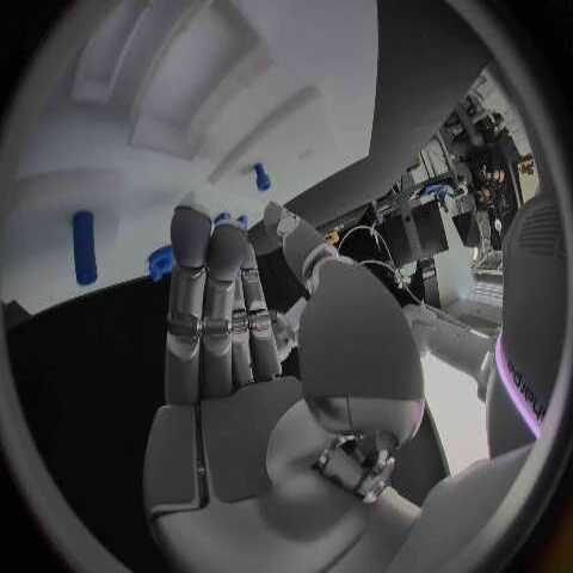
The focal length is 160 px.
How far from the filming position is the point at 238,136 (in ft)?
0.320

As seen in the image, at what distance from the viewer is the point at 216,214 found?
0.189 meters

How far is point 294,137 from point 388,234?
1.203m

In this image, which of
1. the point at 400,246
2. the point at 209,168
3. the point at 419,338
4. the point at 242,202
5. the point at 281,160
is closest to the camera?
the point at 209,168

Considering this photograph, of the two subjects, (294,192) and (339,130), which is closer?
(339,130)

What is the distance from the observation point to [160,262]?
0.675 ft

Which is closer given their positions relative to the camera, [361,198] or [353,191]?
[353,191]

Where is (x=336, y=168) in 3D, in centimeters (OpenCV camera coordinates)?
(8.0, -13.9, 20.7)

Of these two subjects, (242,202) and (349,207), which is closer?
(242,202)

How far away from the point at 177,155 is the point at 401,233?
126.0 centimetres

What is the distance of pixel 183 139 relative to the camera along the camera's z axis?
0.249 ft

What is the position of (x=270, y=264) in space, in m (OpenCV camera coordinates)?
(-0.108, -0.159, 1.463)

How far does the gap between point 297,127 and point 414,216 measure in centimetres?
119.4

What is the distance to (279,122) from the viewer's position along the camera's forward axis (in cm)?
9.8

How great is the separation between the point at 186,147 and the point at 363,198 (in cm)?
53.7

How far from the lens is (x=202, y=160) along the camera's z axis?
4.04 inches

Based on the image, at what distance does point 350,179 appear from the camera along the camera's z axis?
0.903 feet

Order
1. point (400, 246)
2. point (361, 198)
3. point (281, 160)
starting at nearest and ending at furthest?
point (281, 160) → point (361, 198) → point (400, 246)

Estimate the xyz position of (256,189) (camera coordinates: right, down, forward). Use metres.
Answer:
(-0.032, -0.094, 0.180)

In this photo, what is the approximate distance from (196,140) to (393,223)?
4.216 feet

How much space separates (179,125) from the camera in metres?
0.066

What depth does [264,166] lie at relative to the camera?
14.3cm

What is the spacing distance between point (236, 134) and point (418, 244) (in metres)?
1.224
